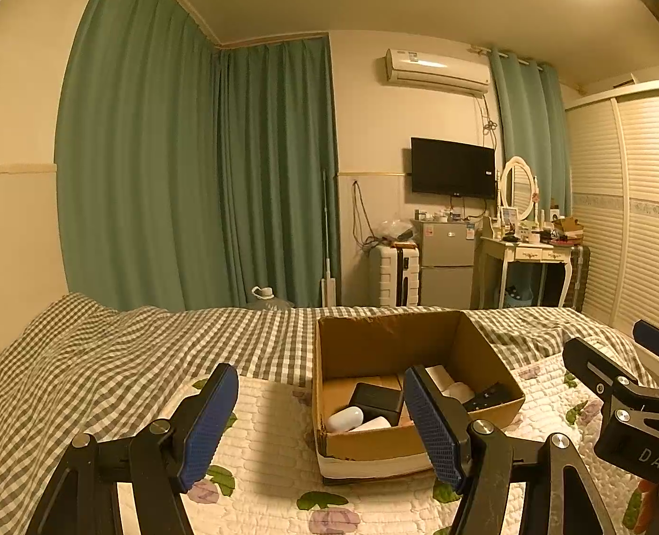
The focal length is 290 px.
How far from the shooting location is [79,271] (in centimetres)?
78.3

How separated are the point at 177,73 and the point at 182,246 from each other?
3.743ft

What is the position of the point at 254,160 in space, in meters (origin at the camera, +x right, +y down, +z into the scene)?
(-0.594, -0.874, 2.198)

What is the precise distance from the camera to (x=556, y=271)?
194.1 cm

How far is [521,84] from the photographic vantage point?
183.3cm

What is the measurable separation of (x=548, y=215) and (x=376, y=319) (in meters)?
2.571

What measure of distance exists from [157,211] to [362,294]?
1.650 m

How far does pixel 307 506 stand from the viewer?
0.222 meters

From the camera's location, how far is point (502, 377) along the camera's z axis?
11.05 inches

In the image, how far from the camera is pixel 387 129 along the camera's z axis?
6.852ft

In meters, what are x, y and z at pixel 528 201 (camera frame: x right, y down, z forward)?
(1.705, -0.600, 2.036)

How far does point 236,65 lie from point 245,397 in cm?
264.6

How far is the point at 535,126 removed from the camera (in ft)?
6.252

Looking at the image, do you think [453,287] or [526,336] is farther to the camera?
[453,287]

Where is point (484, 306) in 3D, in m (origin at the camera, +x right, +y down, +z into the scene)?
(1.305, 0.303, 2.189)

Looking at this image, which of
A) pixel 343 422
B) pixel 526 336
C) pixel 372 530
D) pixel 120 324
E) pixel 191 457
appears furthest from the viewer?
pixel 120 324

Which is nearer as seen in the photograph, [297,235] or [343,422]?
[343,422]

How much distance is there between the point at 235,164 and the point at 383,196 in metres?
1.204

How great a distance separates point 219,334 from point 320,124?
2063 mm

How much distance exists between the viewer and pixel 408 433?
0.219 meters

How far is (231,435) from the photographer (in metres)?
0.299

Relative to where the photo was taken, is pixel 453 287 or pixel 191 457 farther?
pixel 453 287

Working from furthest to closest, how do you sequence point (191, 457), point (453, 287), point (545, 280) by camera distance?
1. point (545, 280)
2. point (453, 287)
3. point (191, 457)
